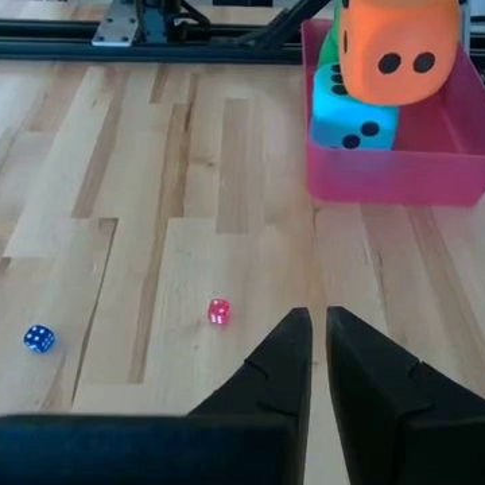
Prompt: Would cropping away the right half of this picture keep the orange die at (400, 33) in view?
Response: no

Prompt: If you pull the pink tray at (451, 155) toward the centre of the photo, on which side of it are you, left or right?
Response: left

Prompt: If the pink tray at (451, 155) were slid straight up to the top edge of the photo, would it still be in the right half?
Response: yes

